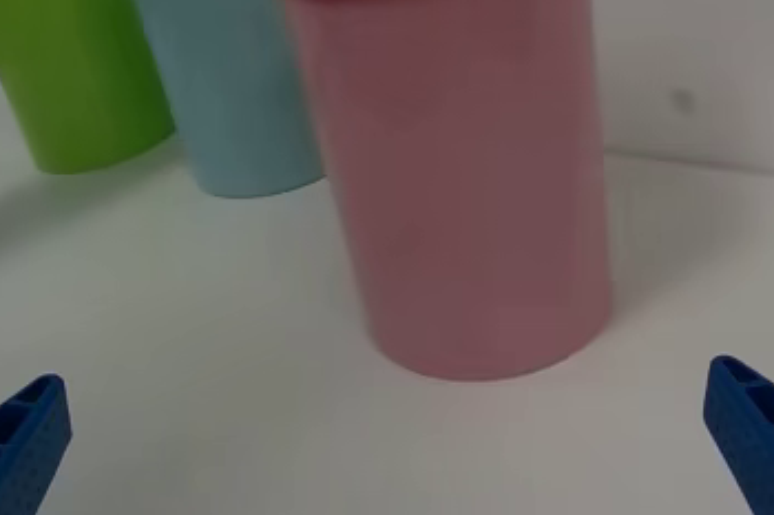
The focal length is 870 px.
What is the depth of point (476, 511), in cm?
38.3
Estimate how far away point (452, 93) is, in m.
0.372
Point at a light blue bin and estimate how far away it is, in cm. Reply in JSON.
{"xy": [224, 54], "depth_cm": 60.8}
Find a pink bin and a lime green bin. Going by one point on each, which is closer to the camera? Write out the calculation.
Pink bin: at (456, 98), depth ~ 37.3 cm
Lime green bin: at (58, 18), depth ~ 72.1 cm
Depths: 37.3 < 72.1
Closer to the camera: pink bin
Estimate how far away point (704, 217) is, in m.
0.544
